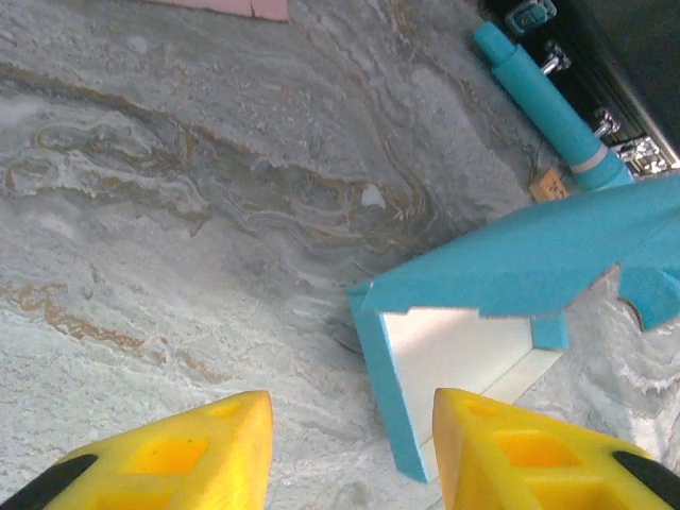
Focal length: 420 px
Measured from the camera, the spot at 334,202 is 0.300 metres away.
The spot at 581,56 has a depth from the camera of 0.397 metres.
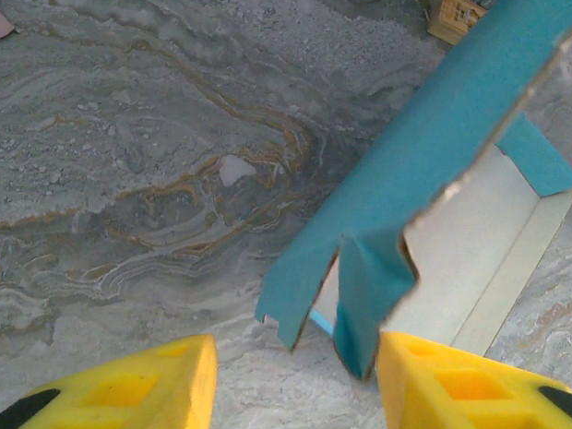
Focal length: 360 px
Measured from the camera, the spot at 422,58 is 0.269 metres away.
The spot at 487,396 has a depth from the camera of 0.067 metres.
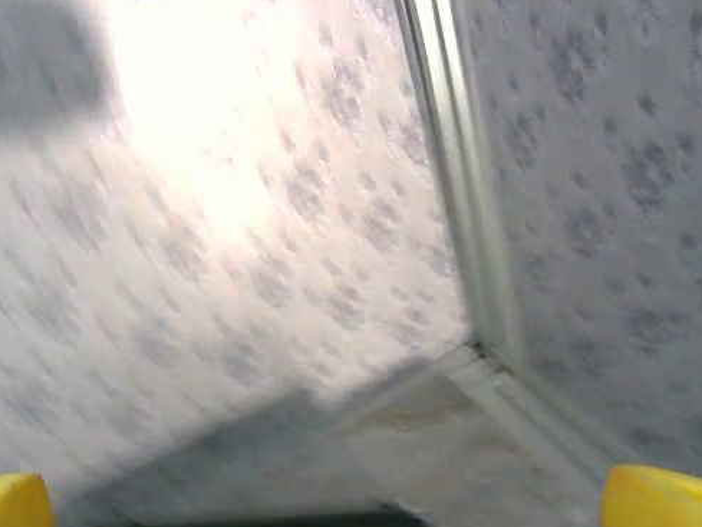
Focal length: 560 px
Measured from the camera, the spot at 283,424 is 0.579 metres away.
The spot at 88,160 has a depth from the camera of 0.413 metres.
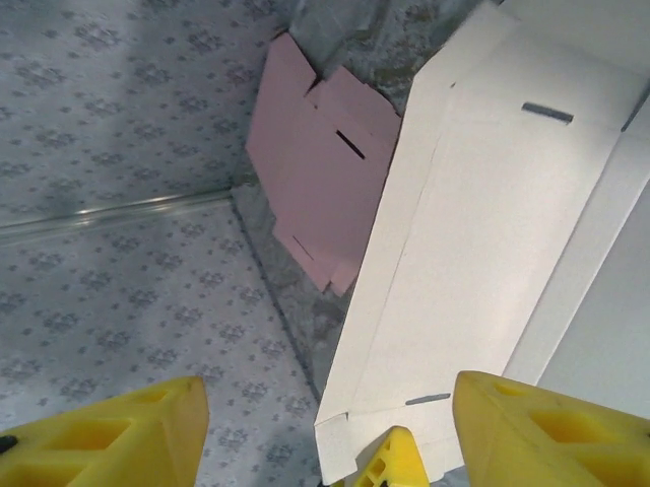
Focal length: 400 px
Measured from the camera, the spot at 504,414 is 0.070 metres away.
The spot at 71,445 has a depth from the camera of 0.069 metres.
